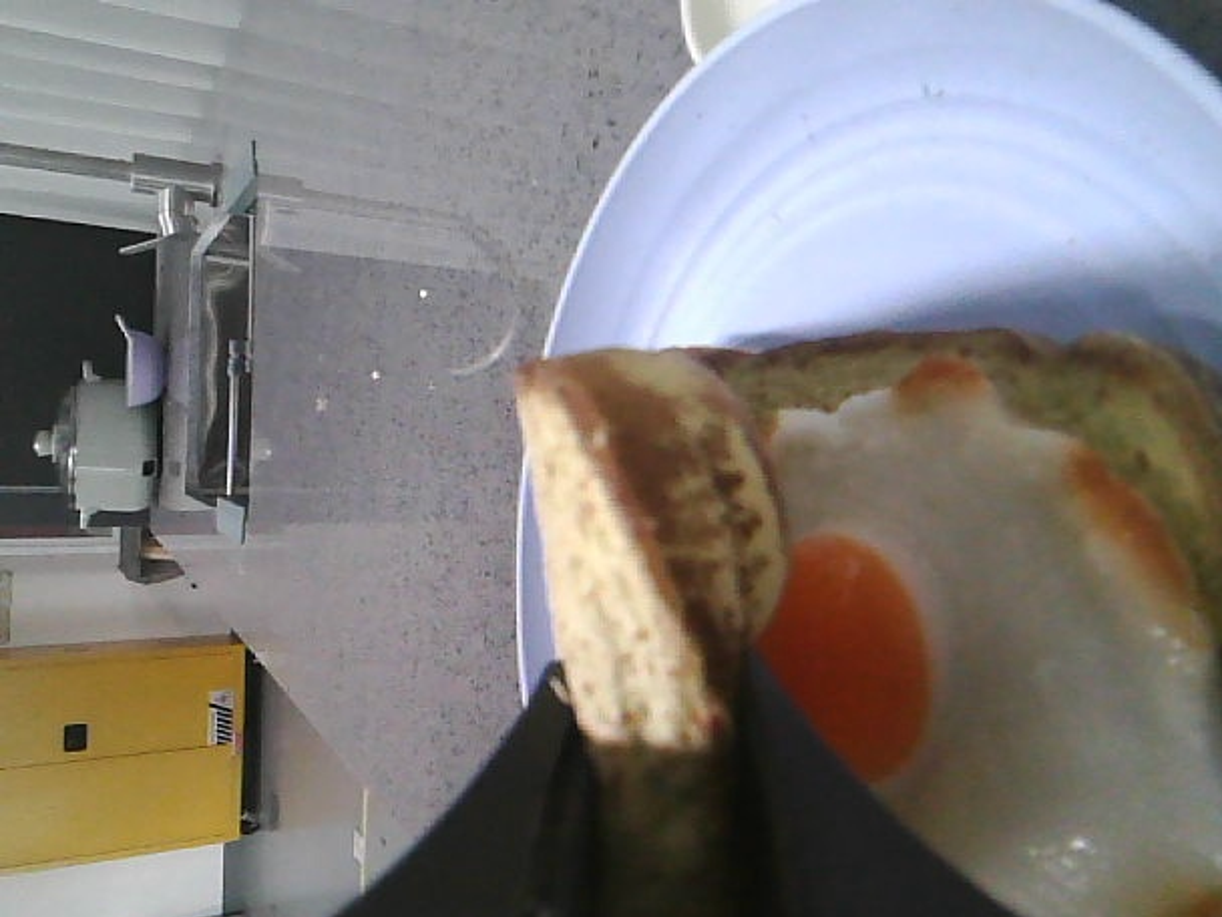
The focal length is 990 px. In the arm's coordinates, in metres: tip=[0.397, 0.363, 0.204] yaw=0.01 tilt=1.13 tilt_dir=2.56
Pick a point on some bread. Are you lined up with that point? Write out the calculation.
Bread: pixel (658, 513)
Where the gripper would land if lowered straight down: (929, 712)
Offset right in the picture ~ 0.025 m (measured parallel to the ground, though from here the point appears left of the landing spot)
Offset up in the picture ~ 0.023 m
Picture right, in the arm's axes = (cos(yaw), sin(yaw)) = (cos(0.01), sin(0.01)) = (1.000, 0.010)
Picture up, in the arm's axes = (-sin(yaw), cos(yaw)) = (-0.010, 1.000)
Move = offset right * picture right + offset up * picture up = 0.025 * (1.000, 0.010) + 0.023 * (-0.010, 1.000) = (0.025, 0.023) m
New position = tip + move = (0.397, 0.363) + (0.025, 0.023) = (0.422, 0.386) m
Length of the move = sqrt(0.025**2 + 0.023**2) = 0.034 m
Lined up (within 0.02 m)? 0.034 >= 0.02, so no
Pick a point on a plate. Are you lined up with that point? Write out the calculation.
Plate: pixel (1030, 165)
Where the gripper would land if lowered straight down: (929, 712)
Offset right in the picture ~ 0.005 m
Offset up in the picture ~ 0.083 m
Picture right, in the arm's axes = (cos(yaw), sin(yaw)) = (cos(0.01), sin(0.01)) = (1.000, 0.010)
Picture up, in the arm's axes = (-sin(yaw), cos(yaw)) = (-0.010, 1.000)
Move = offset right * picture right + offset up * picture up = 0.005 * (1.000, 0.010) + 0.083 * (-0.010, 1.000) = (0.004, 0.083) m
New position = tip + move = (0.397, 0.363) + (0.004, 0.083) = (0.401, 0.446) m
Length of the move = sqrt(0.004**2 + 0.083**2) = 0.083 m
Lined up (within 0.02 m)? 0.083 >= 0.02, so no
